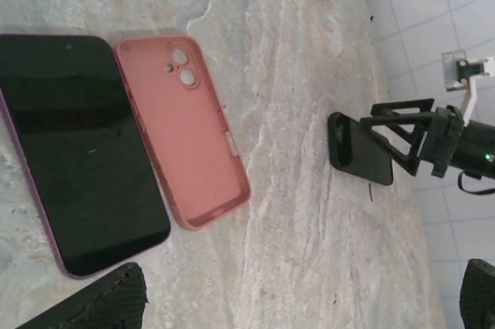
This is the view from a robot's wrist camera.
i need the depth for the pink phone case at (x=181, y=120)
Maybe 29.3 cm.
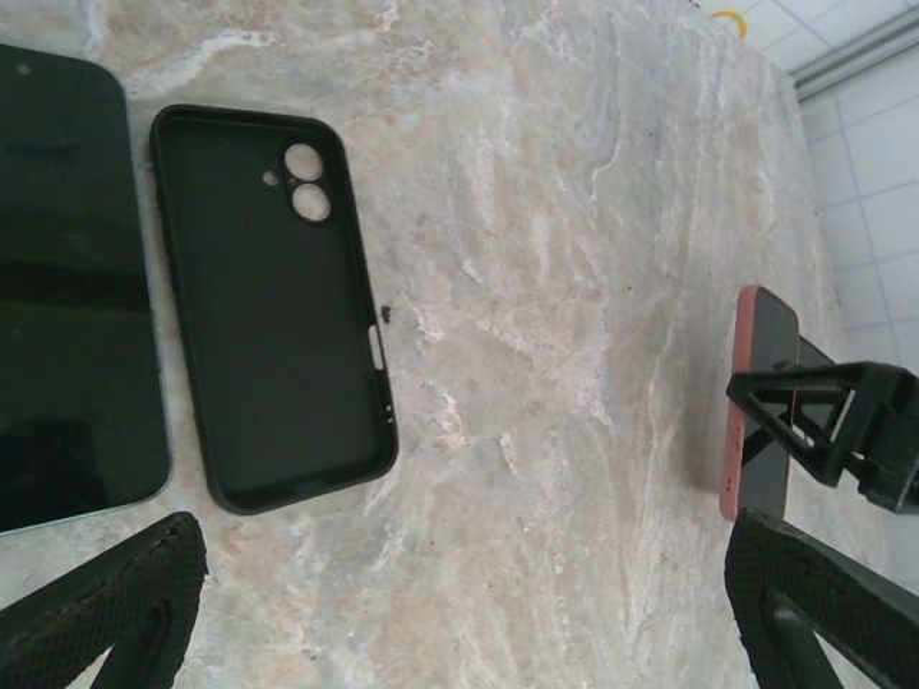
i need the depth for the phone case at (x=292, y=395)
Maybe 21.5 cm.
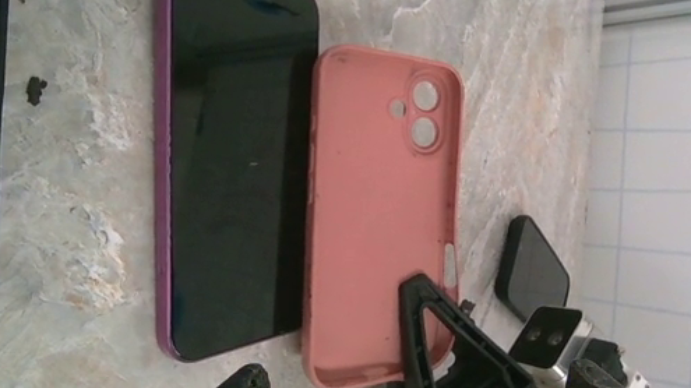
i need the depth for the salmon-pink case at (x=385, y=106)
Maybe 25.1 cm.
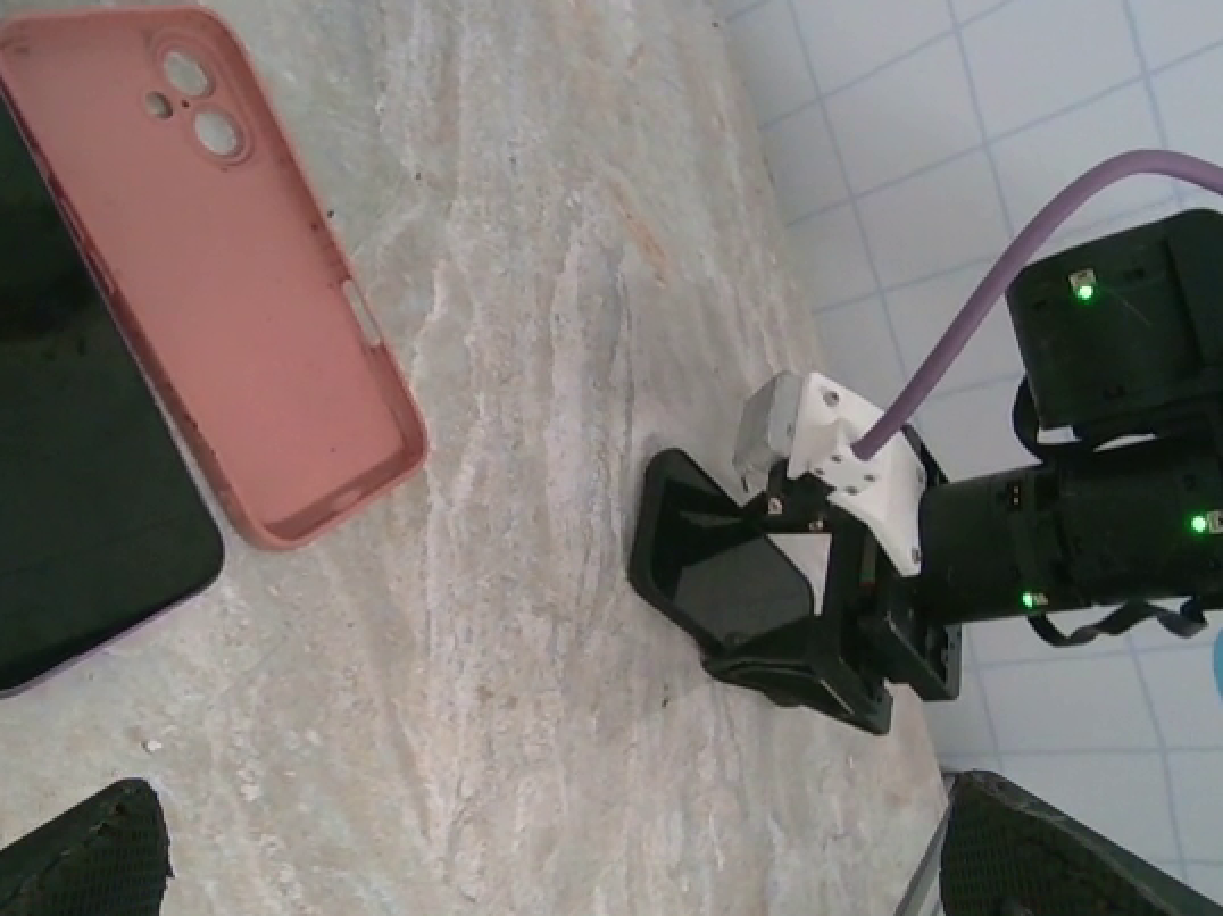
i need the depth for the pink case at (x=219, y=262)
Maybe 25.6 cm.
